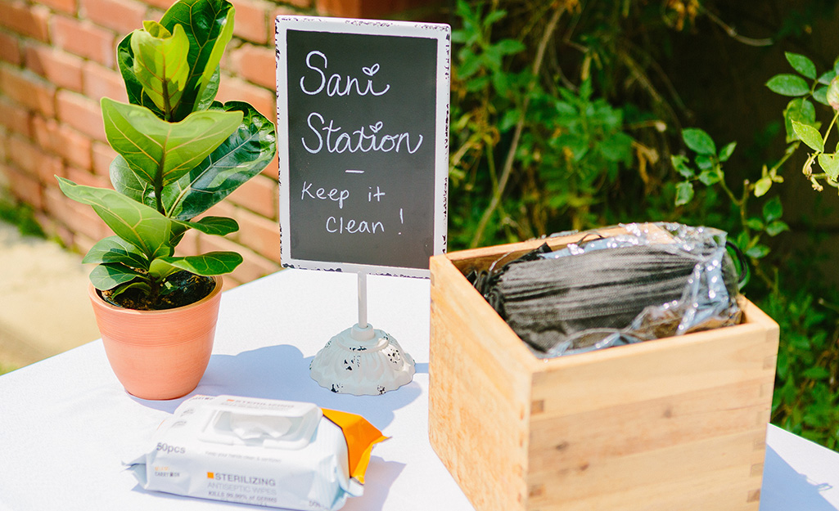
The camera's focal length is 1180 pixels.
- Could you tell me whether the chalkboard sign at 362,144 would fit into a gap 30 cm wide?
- Yes.
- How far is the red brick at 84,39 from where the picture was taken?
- That's 218.8 cm.
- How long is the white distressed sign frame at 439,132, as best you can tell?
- Somewhere around 24.0 cm.
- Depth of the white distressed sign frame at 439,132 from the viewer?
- Close to 112.0 cm.
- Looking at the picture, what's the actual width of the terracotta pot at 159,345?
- It's about 10.1 cm across.
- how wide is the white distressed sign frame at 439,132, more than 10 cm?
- Yes.
